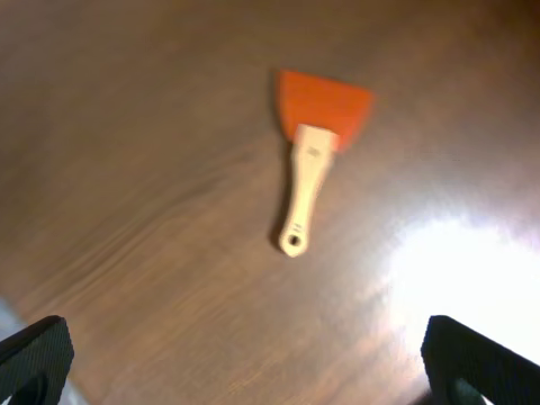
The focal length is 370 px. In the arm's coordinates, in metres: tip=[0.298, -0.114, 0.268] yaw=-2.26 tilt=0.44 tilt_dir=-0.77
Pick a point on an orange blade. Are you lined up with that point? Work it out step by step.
Orange blade: at (323, 102)
Going straight down, the gripper lands at: (232, 237)
Error right in the image ≈ 0.091 m
Error up in the image ≈ 0.136 m
Image right, in the arm's axes = (cos(yaw), sin(yaw)) = (cos(-2.26), sin(-2.26)) = (-0.636, -0.772)
Image up, in the arm's axes = (-sin(yaw), cos(yaw)) = (0.772, -0.636)
Move = error right * image right + error up * image up = 0.091 * (-0.636, -0.772) + 0.136 * (0.772, -0.636) = (0.047, -0.157) m
New position = tip + move = (0.298, -0.114) + (0.047, -0.157) = (0.345, -0.271) m
Distance to move = sqrt(0.047^2 + (-0.157)^2) = 0.164 m
Lined up (within 0.02 m)? 0.164 >= 0.02, so no
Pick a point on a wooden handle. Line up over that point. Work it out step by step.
Wooden handle: at (315, 145)
Going straight down, the gripper lands at: (232, 237)
Error right in the image ≈ 0.081 m
Error up in the image ≈ 0.092 m
Image right, in the arm's axes = (cos(yaw), sin(yaw)) = (cos(-2.26), sin(-2.26)) = (-0.636, -0.772)
Image up, in the arm's axes = (-sin(yaw), cos(yaw)) = (0.772, -0.636)
Move = error right * image right + error up * image up = 0.081 * (-0.636, -0.772) + 0.092 * (0.772, -0.636) = (0.020, -0.121) m
New position = tip + move = (0.298, -0.114) + (0.020, -0.121) = (0.318, -0.235) m
Distance to move = sqrt(0.020^2 + (-0.121)^2) = 0.123 m
Already lined up (within 0.02 m)? 0.123 >= 0.02, so no
